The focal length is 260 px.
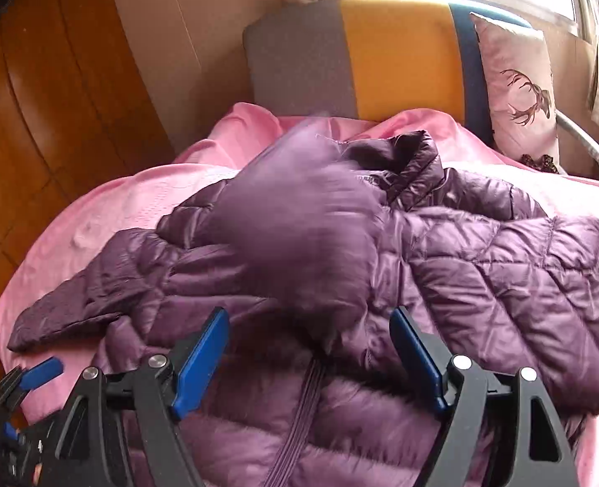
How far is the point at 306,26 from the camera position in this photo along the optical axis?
64.9 centimetres

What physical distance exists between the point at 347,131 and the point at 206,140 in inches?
17.22

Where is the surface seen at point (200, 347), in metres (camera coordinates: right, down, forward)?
(-0.036, 0.037, 0.083)

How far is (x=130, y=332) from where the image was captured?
0.19m

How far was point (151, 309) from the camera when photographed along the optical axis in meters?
0.20

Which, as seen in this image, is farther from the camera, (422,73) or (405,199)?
(422,73)

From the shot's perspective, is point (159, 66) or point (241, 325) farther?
point (159, 66)

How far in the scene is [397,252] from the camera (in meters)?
0.18

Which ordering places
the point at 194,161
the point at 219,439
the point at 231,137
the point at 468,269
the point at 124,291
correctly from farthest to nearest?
the point at 231,137 → the point at 194,161 → the point at 124,291 → the point at 468,269 → the point at 219,439

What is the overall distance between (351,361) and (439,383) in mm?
76

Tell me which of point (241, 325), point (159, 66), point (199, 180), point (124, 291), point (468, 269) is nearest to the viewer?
point (468, 269)

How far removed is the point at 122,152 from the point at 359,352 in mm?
1573

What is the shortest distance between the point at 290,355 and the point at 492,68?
92.0 cm

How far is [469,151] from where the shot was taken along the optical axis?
0.56 metres

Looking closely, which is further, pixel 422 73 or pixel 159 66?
pixel 159 66

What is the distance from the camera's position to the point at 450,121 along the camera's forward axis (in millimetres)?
613

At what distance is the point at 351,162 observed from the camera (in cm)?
29.8

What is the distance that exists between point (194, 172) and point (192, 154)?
227mm

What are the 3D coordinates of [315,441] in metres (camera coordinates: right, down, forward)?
(0.008, 0.115, 0.117)

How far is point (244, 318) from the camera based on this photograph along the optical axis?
17.9cm

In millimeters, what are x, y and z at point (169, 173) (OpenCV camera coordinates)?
(-281, -151, 492)

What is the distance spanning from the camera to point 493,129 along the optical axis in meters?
0.59

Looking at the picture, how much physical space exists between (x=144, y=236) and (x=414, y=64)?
2.868 feet
